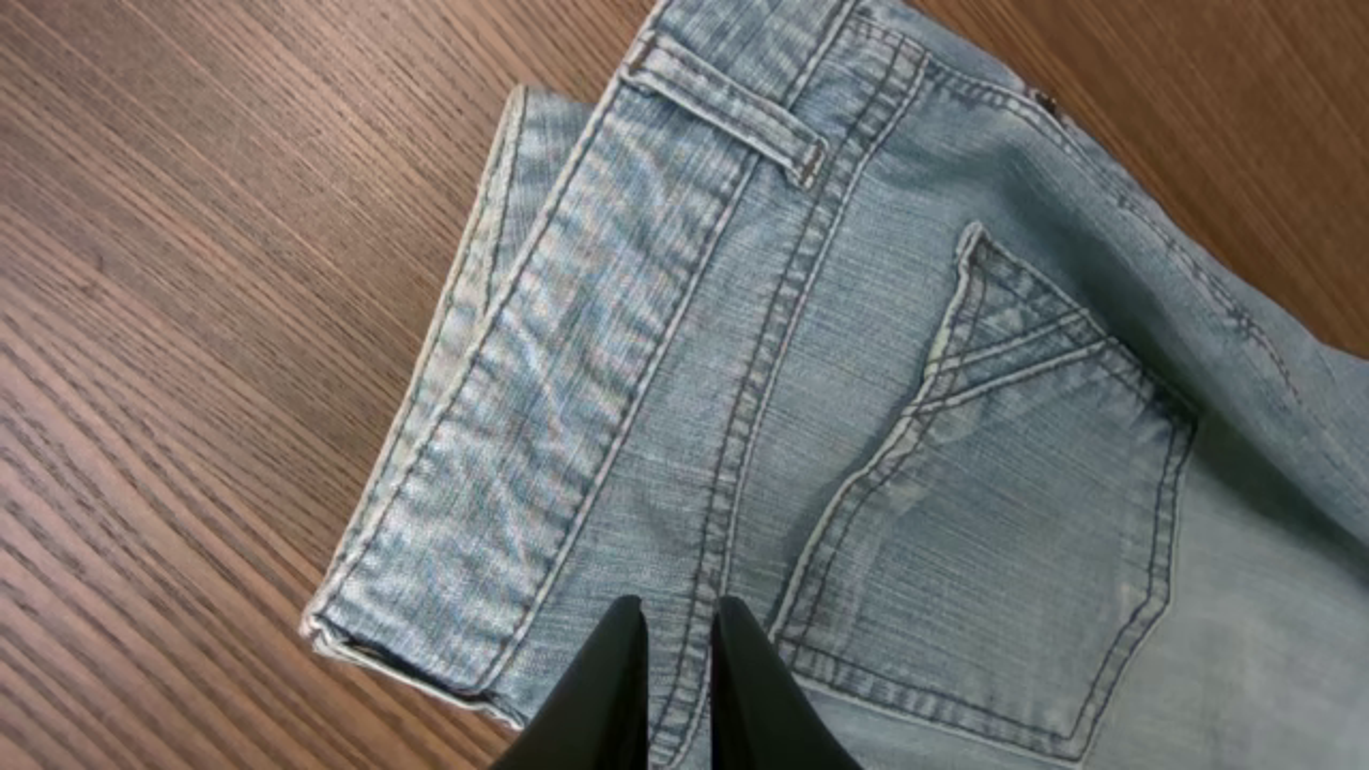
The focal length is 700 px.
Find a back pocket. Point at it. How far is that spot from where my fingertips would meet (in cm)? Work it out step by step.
Where the fingertips would meet: pixel (677, 632), depth ≈ 9.5 cm
Back pocket: pixel (976, 599), depth ≈ 20.5 cm
Forward = object depth - fingertip depth = 20.5 - 9.5 = 11.0 cm
Right of the fingertips ≈ 8.8 cm
Down from the fingertips ≈ 3.0 cm
Straight-line distance = √(forward² + right² + down²) = √(11.0² + 8.8² + 3.0²) = 14.4 cm
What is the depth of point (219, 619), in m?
0.175
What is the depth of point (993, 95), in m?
0.176
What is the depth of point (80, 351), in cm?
16.4
